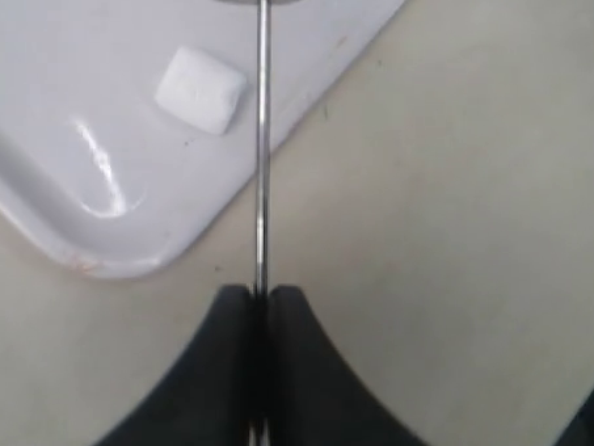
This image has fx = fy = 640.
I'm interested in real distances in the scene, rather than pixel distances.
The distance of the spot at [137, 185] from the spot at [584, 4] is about 0.276 meters.
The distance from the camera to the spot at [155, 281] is 0.202 meters.
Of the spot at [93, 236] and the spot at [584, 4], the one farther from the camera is the spot at [584, 4].
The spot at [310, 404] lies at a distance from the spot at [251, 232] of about 0.144 meters.
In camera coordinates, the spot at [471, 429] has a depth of 0.258 meters.
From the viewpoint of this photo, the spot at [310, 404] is 0.081 meters away.
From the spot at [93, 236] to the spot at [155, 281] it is 0.024 meters.
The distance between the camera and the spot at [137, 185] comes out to 0.203 meters.
